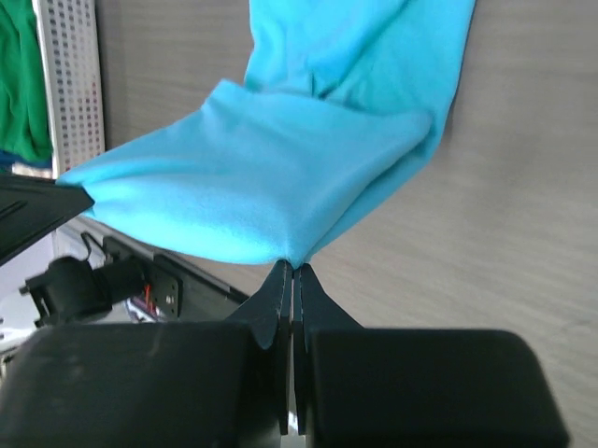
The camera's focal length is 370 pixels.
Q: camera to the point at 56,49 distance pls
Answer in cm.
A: ~45.7 cm.
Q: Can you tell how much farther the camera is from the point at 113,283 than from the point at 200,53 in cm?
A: ~11.1 cm.
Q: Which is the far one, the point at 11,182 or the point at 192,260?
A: The point at 192,260.
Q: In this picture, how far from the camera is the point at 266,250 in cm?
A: ~16.3 cm.
